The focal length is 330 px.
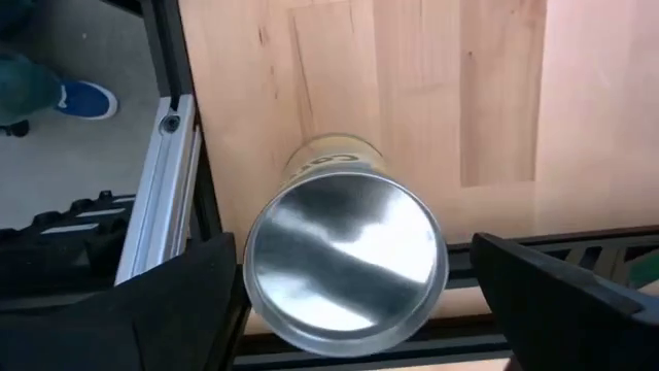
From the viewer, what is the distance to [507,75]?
0.188 meters

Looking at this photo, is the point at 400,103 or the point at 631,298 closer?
the point at 631,298

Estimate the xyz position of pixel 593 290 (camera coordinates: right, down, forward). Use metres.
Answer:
(0.055, 0.021, 0.068)

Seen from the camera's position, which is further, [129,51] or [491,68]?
[129,51]

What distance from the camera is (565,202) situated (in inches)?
8.19

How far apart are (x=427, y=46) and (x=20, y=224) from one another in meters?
1.484

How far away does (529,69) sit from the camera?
7.35 inches

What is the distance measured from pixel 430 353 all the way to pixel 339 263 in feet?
0.469

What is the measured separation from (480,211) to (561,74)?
8.9 cm

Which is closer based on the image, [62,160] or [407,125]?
[407,125]

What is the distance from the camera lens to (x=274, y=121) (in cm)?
19.5

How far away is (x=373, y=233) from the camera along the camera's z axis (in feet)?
0.347

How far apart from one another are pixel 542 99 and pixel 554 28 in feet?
0.123

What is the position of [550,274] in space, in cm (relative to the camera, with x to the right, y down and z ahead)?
(5.1, 2.0, 7.6)

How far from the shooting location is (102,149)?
42.11 inches

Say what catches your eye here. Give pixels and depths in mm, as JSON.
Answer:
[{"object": "silvery lid", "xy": [345, 262], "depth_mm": 108}]

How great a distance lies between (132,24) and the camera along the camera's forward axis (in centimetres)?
96.5

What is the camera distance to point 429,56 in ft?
0.607
